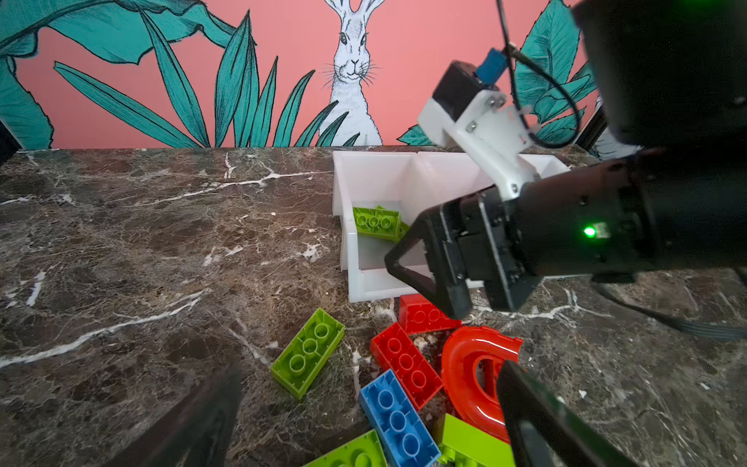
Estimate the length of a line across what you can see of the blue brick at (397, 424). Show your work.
Actual span ~ 3.4 cm
Endpoints: (379, 435), (416, 413)
Span in pixels = sqrt((416 - 379)**2 + (435 - 413)**2) = 43 px
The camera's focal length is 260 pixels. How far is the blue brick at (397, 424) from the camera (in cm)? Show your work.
Distance from the camera = focal length * actual span / span in pixels = 260 * 3.4 / 43 = 20.6 cm
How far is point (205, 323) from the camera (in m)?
0.254
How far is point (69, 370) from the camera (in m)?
0.215
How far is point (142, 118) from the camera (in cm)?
43.1
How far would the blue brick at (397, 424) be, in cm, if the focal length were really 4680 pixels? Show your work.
Distance from the camera = focal length * actual span / span in pixels = 4680 * 3.4 / 43 = 370.0 cm
